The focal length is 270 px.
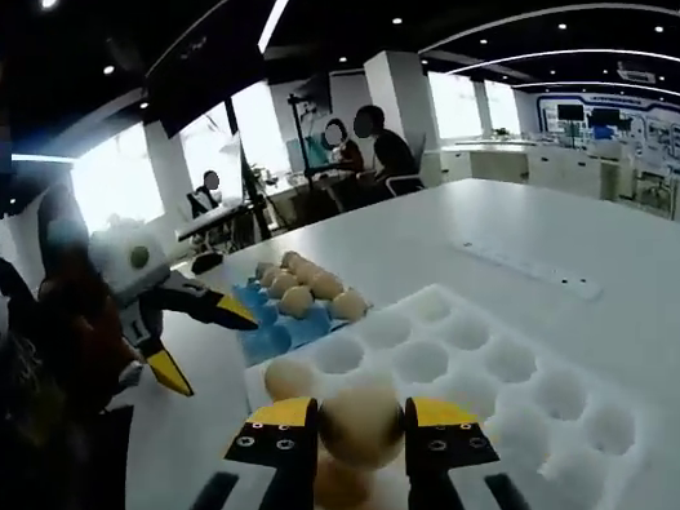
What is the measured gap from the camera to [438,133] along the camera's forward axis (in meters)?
4.416

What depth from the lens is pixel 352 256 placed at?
0.543 m

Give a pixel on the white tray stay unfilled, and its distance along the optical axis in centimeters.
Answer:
(423, 362), 20.7 centimeters

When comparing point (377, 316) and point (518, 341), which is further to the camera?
point (377, 316)

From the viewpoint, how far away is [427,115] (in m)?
4.141

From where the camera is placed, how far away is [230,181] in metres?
0.943

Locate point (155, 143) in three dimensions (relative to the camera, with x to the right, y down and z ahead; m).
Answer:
(-3.216, -1.959, 3.649)

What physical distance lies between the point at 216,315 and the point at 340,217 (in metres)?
0.649

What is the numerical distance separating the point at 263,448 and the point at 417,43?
16.914ft

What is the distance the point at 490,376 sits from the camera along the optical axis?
171 millimetres

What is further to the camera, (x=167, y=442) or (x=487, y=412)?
(x=167, y=442)

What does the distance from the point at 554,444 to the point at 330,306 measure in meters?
0.264

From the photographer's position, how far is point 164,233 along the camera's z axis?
13.086 feet

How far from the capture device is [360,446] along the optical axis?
0.280 ft

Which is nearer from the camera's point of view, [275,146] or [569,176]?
[569,176]

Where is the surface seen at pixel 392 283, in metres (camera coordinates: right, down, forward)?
(0.080, 0.043, 0.406)

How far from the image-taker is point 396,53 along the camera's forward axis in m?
3.615

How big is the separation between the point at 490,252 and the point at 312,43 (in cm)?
429.4
